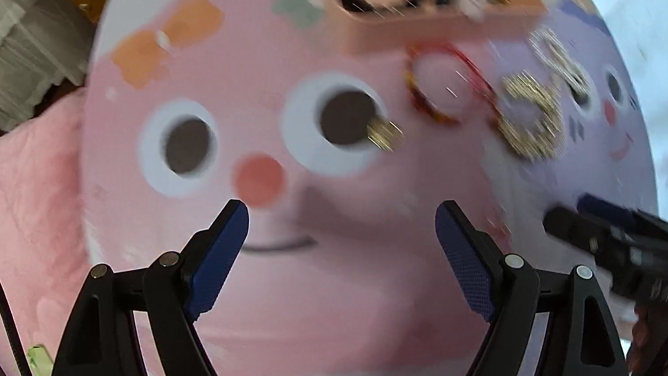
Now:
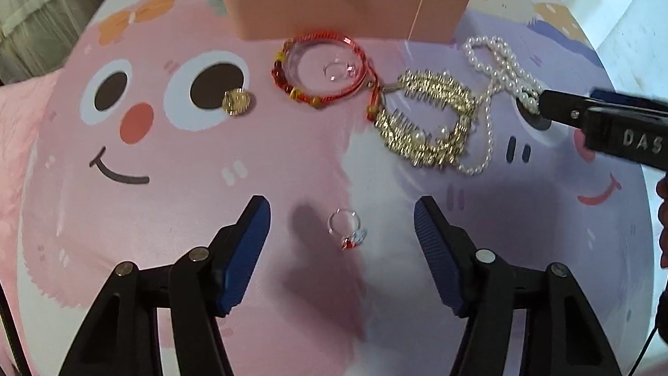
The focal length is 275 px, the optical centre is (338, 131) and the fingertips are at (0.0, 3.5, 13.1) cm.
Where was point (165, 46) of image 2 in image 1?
[247, 76]
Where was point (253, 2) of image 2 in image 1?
[385, 28]
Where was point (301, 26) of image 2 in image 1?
[413, 39]
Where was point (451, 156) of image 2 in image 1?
[549, 148]
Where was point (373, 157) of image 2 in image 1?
[501, 158]
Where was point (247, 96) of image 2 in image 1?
[396, 128]
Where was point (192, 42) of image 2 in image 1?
[285, 67]
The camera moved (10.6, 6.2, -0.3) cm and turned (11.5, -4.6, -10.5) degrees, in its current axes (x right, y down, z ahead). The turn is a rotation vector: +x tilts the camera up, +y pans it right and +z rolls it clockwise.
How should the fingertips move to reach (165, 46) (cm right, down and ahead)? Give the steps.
In image 1: (247, 76)
Lens distortion: too large to triangulate
Estimated depth ≈ 19.6 cm
Right of the camera ≈ -15.1 cm
Down from the camera ≈ -7.4 cm
From the fingertips = (right, down, depth) − fingertips = (-15.1, -7.4, 19.6) − (0.0, 3.5, 13.1) = (-15.1, -10.9, 6.5) cm
Would closing now pinch that exact spot? no
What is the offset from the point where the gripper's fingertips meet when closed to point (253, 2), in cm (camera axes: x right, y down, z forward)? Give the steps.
In image 1: (385, 28)
Lens distortion: too large to triangulate
Estimated depth ≈ 16.4 cm
Right of the camera ≈ -5.8 cm
Down from the camera ≈ -8.7 cm
From the fingertips = (right, down, depth) − fingertips = (-5.8, -8.7, 16.4) − (0.0, 3.5, 13.1) = (-5.8, -12.2, 3.3) cm
Would closing now pinch that exact spot? no
